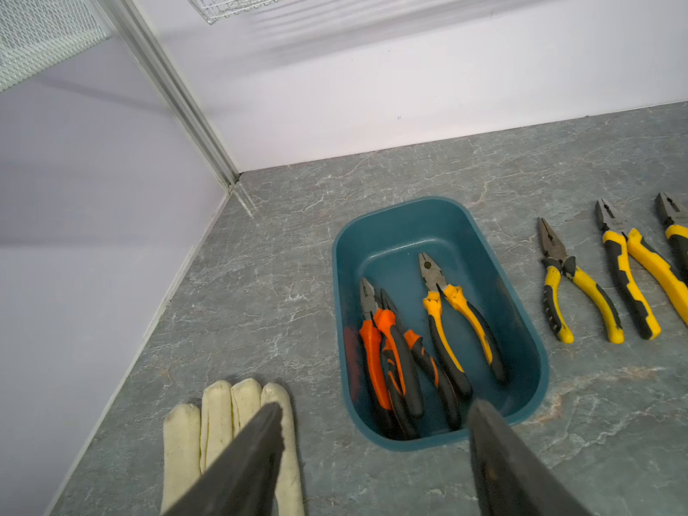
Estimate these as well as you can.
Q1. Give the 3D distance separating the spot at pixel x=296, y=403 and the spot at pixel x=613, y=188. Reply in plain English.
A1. The distance separating the spot at pixel x=296, y=403 and the spot at pixel x=613, y=188 is roughly 47 centimetres.

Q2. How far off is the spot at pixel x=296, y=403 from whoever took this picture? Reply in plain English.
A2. The depth of the spot at pixel x=296, y=403 is 32 centimetres.

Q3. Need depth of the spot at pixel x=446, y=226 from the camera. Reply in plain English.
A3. From the look of it, the spot at pixel x=446, y=226 is 36 centimetres from the camera.

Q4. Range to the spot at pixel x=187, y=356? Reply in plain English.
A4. The spot at pixel x=187, y=356 sits 40 centimetres from the camera.

